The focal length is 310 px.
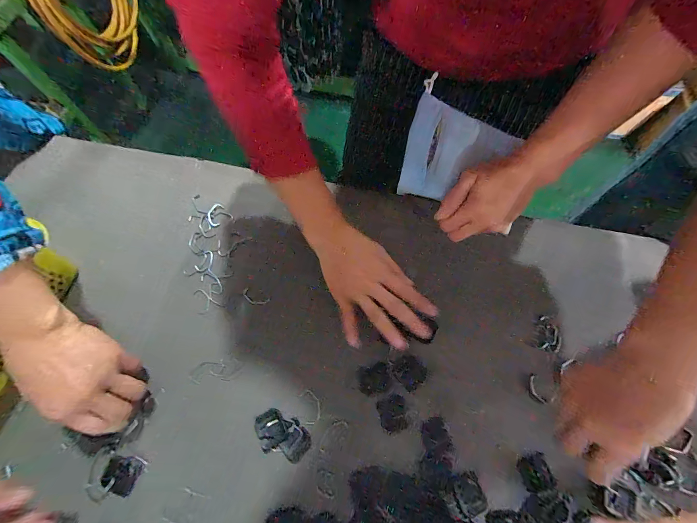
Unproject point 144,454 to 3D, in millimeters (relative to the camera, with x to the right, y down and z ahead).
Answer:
(-224, 211, 337)

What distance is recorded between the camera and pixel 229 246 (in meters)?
0.42

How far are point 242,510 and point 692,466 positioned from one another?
489mm

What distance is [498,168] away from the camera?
1.076 feet

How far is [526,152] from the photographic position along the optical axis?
1.069 ft

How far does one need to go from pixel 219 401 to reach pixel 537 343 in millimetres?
390

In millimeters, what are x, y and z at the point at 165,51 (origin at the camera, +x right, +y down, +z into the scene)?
(-746, -857, 1249)

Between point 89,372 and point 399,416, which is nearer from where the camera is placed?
point 89,372

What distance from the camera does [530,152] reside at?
32.7 cm

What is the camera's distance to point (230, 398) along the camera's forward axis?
35.7 cm

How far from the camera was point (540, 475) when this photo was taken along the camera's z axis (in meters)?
0.34

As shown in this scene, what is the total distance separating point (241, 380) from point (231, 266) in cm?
14.4

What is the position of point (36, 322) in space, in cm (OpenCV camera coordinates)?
(-27.8, 5.4, 27.3)

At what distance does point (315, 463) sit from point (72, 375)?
0.819 ft

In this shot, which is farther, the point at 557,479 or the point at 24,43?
the point at 24,43

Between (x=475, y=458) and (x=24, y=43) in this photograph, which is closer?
(x=475, y=458)

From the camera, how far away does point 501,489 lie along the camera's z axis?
0.33m

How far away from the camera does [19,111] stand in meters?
0.45

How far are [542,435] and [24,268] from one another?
0.54 m

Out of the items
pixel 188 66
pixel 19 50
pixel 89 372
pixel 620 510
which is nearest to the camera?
pixel 89 372

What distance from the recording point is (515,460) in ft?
1.12

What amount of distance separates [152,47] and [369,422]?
1.55 meters

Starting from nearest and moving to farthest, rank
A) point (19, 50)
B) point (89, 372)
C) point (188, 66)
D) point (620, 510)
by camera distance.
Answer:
point (89, 372) → point (620, 510) → point (19, 50) → point (188, 66)
